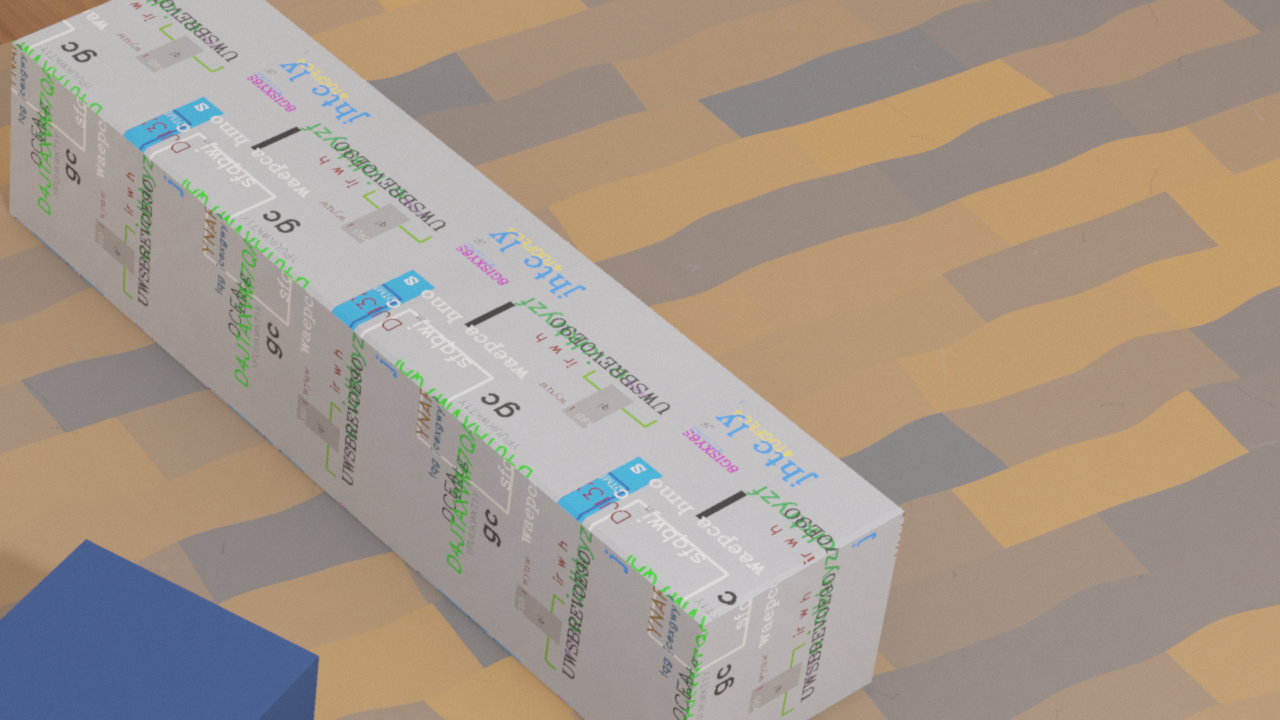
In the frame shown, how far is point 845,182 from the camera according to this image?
837 mm

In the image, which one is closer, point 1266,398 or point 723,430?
point 723,430

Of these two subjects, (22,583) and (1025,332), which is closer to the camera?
(22,583)

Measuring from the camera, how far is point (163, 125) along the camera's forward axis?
76.4cm

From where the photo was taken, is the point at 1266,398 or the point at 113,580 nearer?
the point at 113,580

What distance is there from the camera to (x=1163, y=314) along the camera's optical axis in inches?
32.20

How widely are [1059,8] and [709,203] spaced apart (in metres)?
0.101

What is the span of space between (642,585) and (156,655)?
79 mm

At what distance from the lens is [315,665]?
0.668 meters

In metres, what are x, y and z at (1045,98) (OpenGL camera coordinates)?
(0.079, 0.051, -0.864)

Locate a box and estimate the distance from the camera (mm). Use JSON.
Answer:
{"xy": [450, 367], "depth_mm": 724}

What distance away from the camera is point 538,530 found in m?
0.711

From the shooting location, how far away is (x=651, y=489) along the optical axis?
707 millimetres

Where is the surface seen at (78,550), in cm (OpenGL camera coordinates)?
(-8.6, -2.9, -67.9)

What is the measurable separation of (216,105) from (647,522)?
0.403ft

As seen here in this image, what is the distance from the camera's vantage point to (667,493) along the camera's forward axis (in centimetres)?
70.7

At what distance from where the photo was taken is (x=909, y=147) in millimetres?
848
